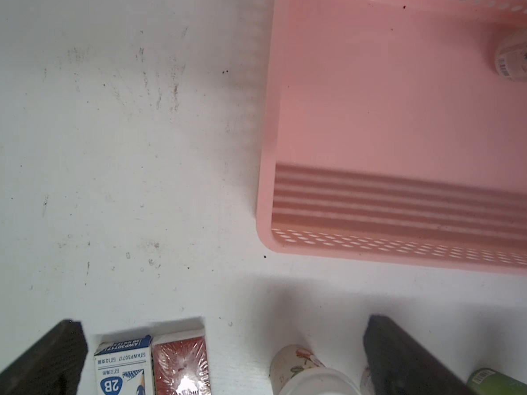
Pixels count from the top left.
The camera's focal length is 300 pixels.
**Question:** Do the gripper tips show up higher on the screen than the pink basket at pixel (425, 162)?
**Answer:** No.

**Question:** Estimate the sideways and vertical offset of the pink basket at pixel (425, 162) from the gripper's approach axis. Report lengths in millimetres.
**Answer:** Shift 205mm right and 50mm down.

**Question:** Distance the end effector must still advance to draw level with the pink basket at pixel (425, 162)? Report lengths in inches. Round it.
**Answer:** It's 8in.

